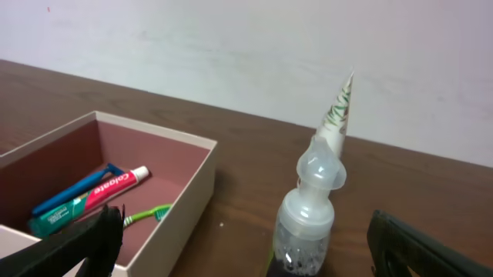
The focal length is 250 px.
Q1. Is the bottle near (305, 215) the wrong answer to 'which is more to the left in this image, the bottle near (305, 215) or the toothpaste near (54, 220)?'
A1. yes

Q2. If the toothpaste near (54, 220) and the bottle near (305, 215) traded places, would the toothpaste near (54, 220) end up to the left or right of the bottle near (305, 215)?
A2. right

